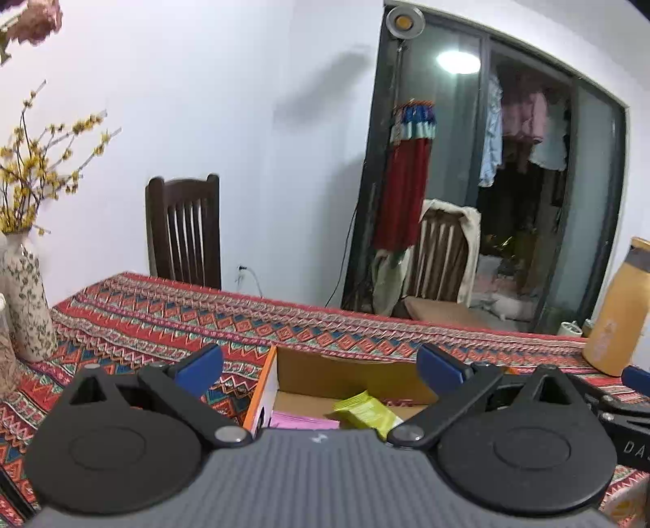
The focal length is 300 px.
Depth-wise, how much farther is the spot at (x=254, y=57) than the green snack bar located at (x=363, y=412)? I need it in centimetres.
Answer: Approx. 81.4 centimetres
Need the camera-distance difference: the tablecloth located at (x=325, y=329) minus the pink snack packet located at (x=302, y=420). I need it in centimetres.
Answer: Approx. 23.9 centimetres
Please report the distance between the lens and the spot at (x=259, y=359). I need it in centimetres.
Answer: Approx. 42.7 centimetres
what is distance of the cardboard snack box located at (x=349, y=371) to the camera
I need it in centimetres.
Answer: Approx. 35.6 centimetres
Roughly how far is the tablecloth located at (x=325, y=329) from the pink snack packet located at (x=302, y=420) in the actual scene? I need it in centimetres.
Answer: Approx. 24.8 centimetres
Is the spot at (x=360, y=68) nearer to the point the photo was taken from than the spot at (x=116, y=209)? (Y/N)
Answer: N
